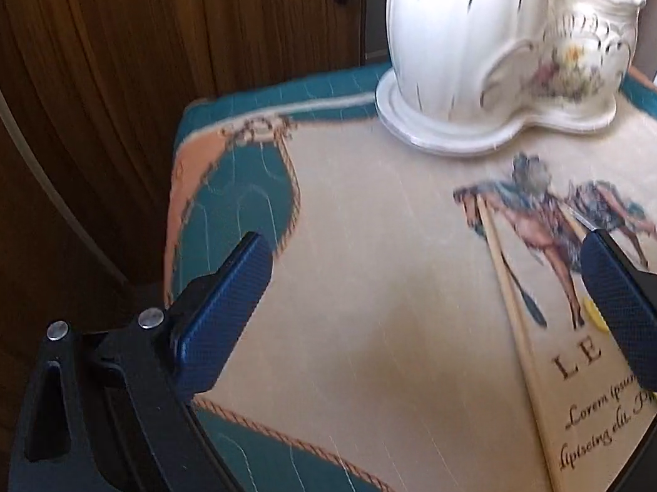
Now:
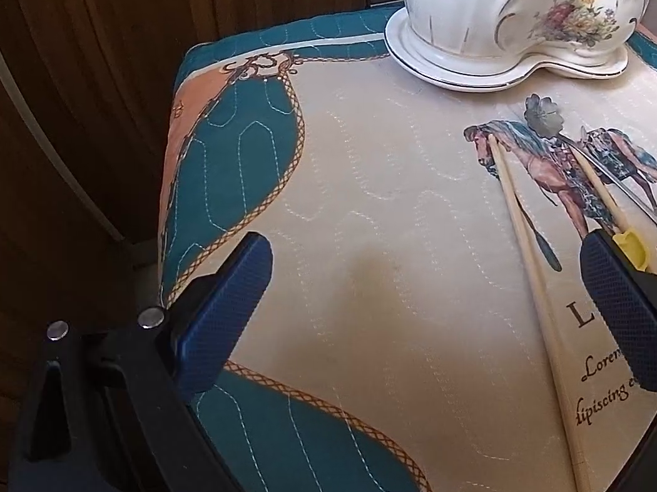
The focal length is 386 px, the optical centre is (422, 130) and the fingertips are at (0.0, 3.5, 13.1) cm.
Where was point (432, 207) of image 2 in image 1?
[420, 270]
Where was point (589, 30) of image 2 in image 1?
[575, 88]
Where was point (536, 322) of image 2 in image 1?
[521, 376]
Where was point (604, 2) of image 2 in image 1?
[588, 60]
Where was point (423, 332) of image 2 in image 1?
[413, 389]
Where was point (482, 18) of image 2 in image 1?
[467, 86]
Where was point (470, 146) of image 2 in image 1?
[458, 209]
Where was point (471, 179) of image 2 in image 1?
[459, 241]
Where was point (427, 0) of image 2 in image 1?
[413, 70]
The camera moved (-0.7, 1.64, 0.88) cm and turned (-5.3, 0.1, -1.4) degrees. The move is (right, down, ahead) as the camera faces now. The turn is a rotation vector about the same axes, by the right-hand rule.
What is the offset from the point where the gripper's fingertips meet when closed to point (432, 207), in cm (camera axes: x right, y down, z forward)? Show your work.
In image 1: (420, 270)
Lens distortion: too large to triangulate
Estimated depth ≈ 18.2 cm
Right of the camera = (x - centre x) · depth / focal length = (432 - 422) · 18.2 / 386 = 0.5 cm
Down from the camera = (y - centre y) · depth / focal length = (207 - 130) · 18.2 / 386 = 3.6 cm
Offset = (right, down, depth) - fingertips = (0.5, 3.6, 18.2) - (0.0, 3.5, 13.1) = (0.5, 0.1, 5.1) cm
Between the fingers? no
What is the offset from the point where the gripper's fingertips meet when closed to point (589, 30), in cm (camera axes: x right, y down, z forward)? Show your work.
In image 1: (575, 88)
Lens distortion: too large to triangulate
Estimated depth ≈ 21.9 cm
Right of the camera ≈ 10.4 cm
Down from the camera ≈ -6.2 cm
Offset = (right, down, depth) - fingertips = (10.4, -6.2, 21.9) - (0.0, 3.5, 13.1) = (10.4, -9.7, 8.8) cm
Between the fingers? no
